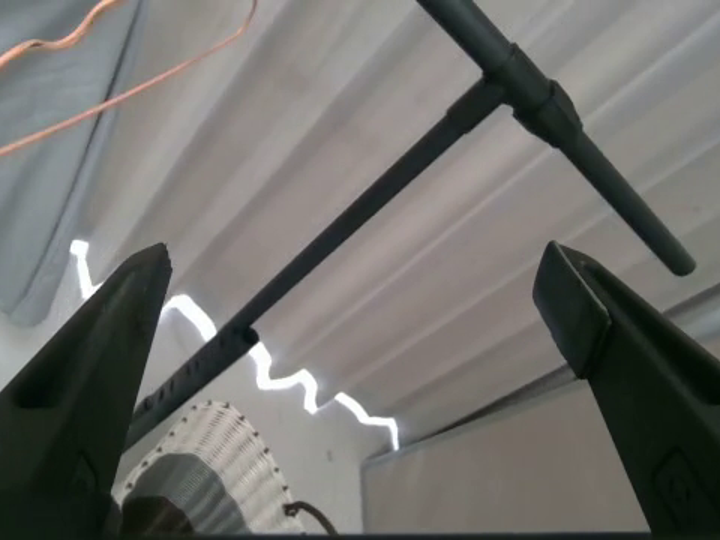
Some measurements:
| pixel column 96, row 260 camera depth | 119.7 cm. |
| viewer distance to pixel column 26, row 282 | 68.8 cm. |
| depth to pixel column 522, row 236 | 119.3 cm. |
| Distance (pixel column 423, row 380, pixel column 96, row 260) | 102.1 cm. |
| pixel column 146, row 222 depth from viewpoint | 113.8 cm. |
